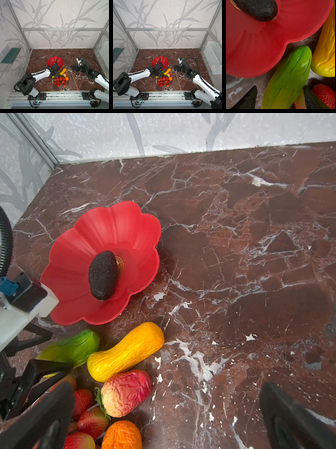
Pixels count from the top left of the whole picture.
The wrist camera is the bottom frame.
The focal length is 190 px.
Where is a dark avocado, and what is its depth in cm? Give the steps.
Position in the image: (103, 275)
Edge pixels: (94, 297), (112, 252)
Apparent span = √((112 − 94)² + (297 − 252)²) = 48 px
Real span ≈ 8.5 cm
Depth = focal length × real span / apparent span = 190 × 8.5 / 48 = 33.6 cm
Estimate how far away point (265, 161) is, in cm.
39.9
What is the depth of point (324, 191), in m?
0.331
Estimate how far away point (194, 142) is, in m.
0.492
